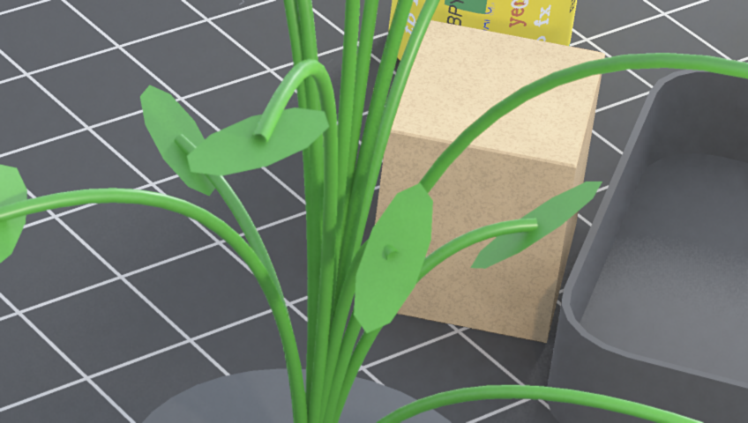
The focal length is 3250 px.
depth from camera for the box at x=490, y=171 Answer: 123 centimeters
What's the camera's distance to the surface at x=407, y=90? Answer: 125 centimeters
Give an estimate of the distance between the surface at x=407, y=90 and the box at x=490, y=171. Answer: 5 centimeters
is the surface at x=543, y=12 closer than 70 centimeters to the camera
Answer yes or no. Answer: no
